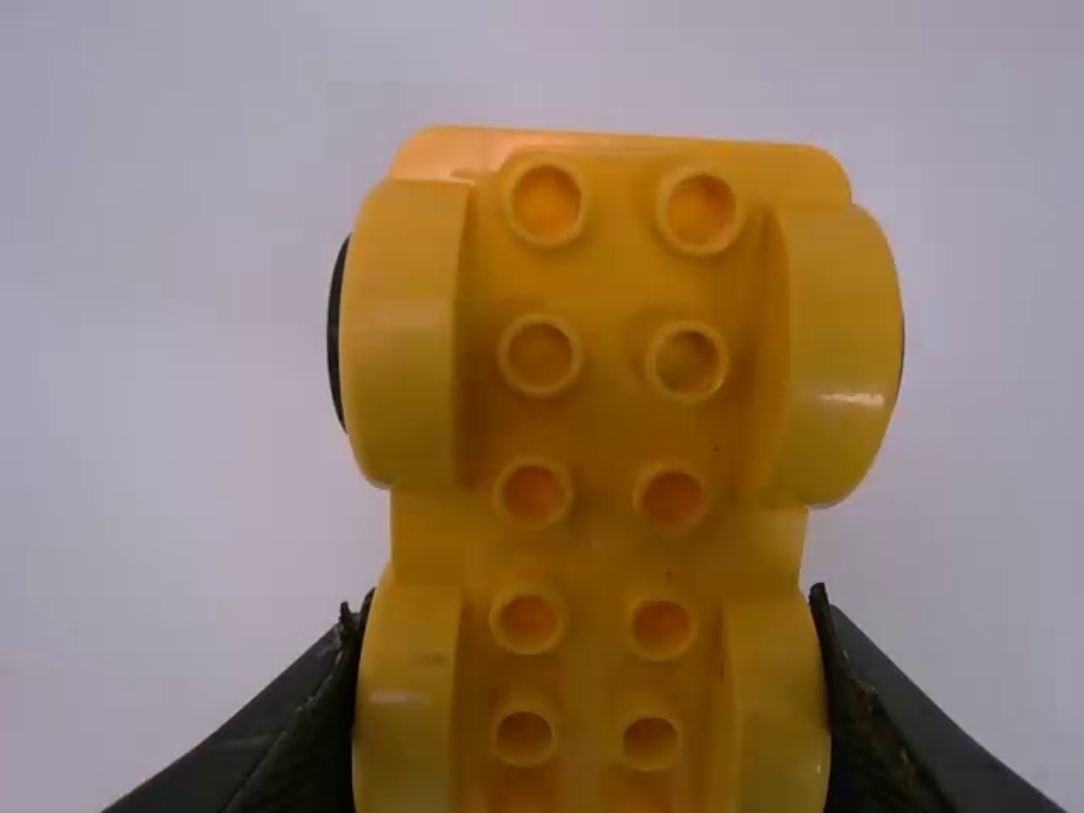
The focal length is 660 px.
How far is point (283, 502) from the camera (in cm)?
23.2
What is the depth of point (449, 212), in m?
0.070
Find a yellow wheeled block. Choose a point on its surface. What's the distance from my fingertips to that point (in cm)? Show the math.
Where the fingertips would meet: at (559, 652), depth ≈ 9.5 cm
Yellow wheeled block: at (622, 346), depth ≈ 7.4 cm
Forward = object depth − fingertip depth = 7.4 − 9.5 = -2.1 cm
Right of the fingertips ≈ 0.7 cm
Down from the fingertips ≈ -4.2 cm
Straight-line distance = √(forward² + right² + down²) = √((-2.1)² + 0.7² + (-4.2)²) = 4.7 cm
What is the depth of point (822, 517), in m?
0.192
